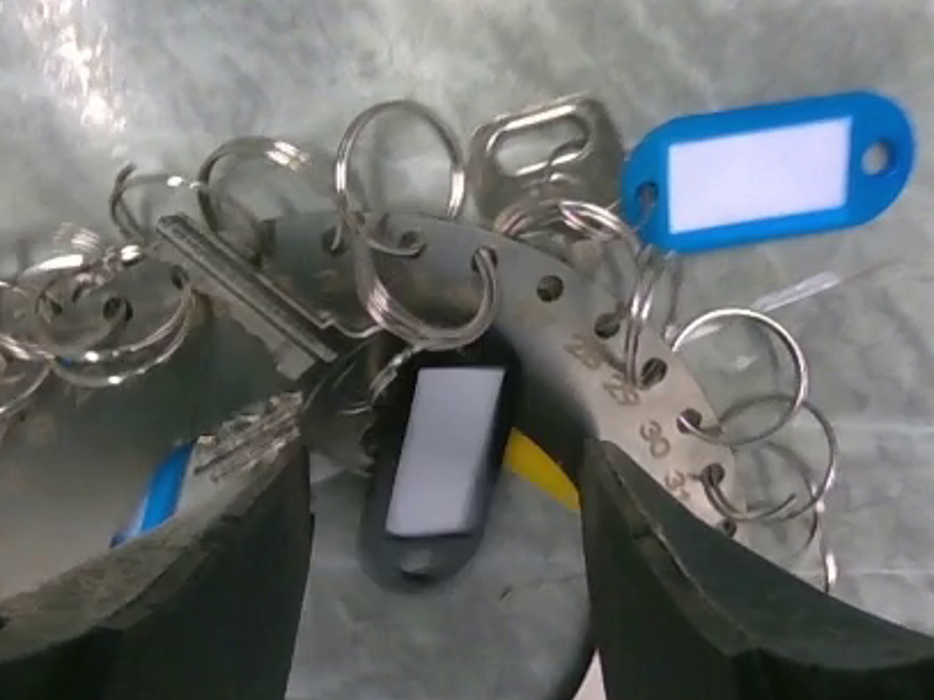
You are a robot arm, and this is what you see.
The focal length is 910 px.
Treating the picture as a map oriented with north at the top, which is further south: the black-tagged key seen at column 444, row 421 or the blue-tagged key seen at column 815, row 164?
the black-tagged key
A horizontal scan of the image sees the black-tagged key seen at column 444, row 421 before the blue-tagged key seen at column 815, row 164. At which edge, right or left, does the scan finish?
right
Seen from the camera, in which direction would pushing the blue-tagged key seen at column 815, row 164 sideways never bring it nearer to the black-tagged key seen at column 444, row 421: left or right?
right
